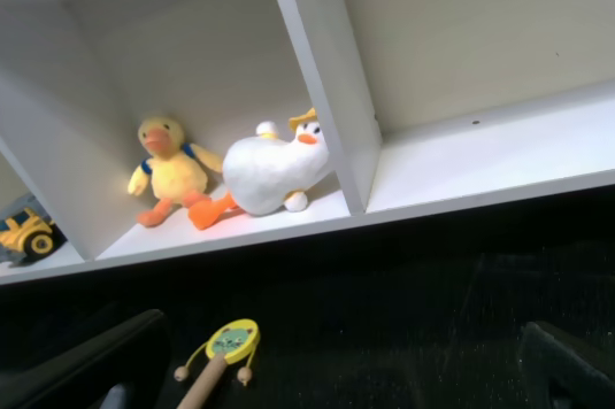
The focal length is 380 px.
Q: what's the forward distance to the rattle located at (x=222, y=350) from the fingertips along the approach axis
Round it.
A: Approximately 0.16 m.
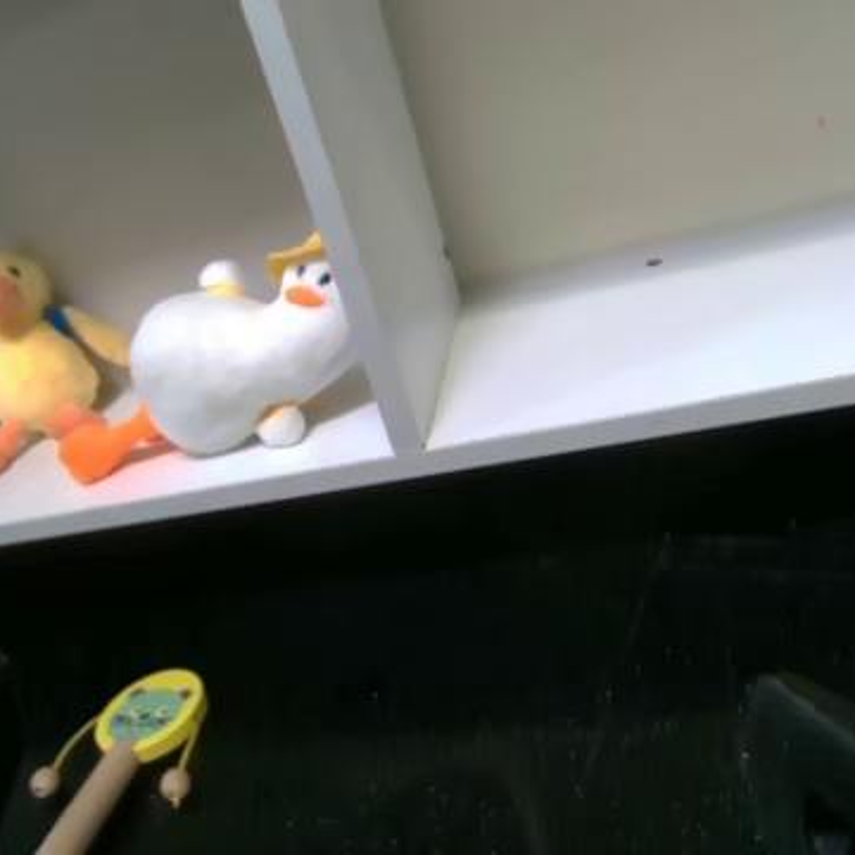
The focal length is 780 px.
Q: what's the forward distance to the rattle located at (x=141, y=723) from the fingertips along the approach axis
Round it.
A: Approximately 0.16 m.
